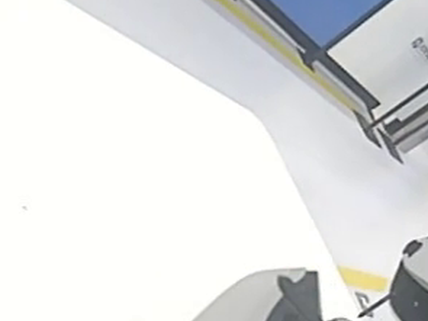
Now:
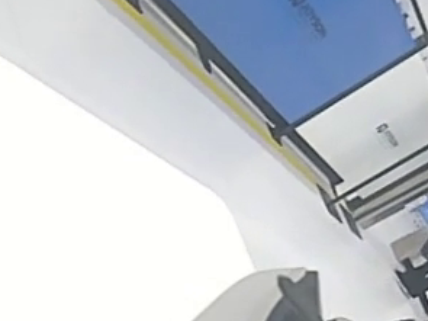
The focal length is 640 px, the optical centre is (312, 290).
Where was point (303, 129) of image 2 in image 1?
[335, 52]
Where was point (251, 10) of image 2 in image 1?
out of view
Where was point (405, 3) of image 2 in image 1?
out of view
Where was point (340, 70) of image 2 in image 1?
out of view
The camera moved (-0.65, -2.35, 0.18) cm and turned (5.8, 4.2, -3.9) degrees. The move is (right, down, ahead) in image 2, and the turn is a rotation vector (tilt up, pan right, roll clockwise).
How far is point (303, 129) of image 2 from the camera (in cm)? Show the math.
Match in image 1: (335, 52)
Lens distortion: small
With the camera's turn undone = (335, 52) rotated by (-5.8, -4.2, 3.9) degrees = (302, 124)
Parallax in y = 124 − 129 = -5 px, too small to triangulate
Depth ≈ 257.6 cm
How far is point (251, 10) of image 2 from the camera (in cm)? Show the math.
Match in image 1: out of view, so can't triangulate
Depth ≈ 203.1 cm
